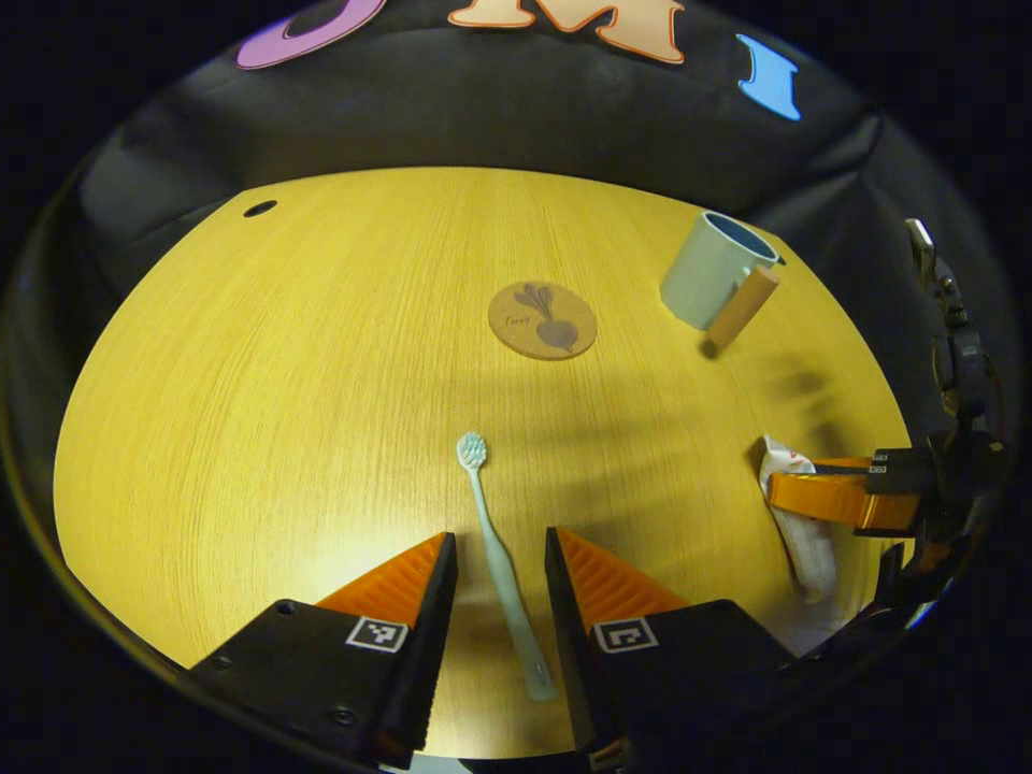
### Determine the physical width of the round cork coaster near x=542, y=319. Use inches. Tell me briefly.
The round cork coaster near x=542, y=319 is approximately 3.3in in width.

### Which one is less deep in the scene, the round cork coaster near x=542, y=319 or the toothbrush near x=497, y=559? Answer in a sentence.
The round cork coaster near x=542, y=319 and the toothbrush near x=497, y=559 differ in depth, and the closer of them is the toothbrush.

### How far apart, point to point, are the desktop near x=271, y=376 and the round cork coaster near x=542, y=319? Use inches. Answer in a sentence.
The desktop near x=271, y=376 and the round cork coaster near x=542, y=319 sit about 8.0in from each other.

### depth from camera for the desktop near x=271, y=376
Use inches. Answer in a sentence.
Looking through the camera, the desktop near x=271, y=376 is about 7.9in away.

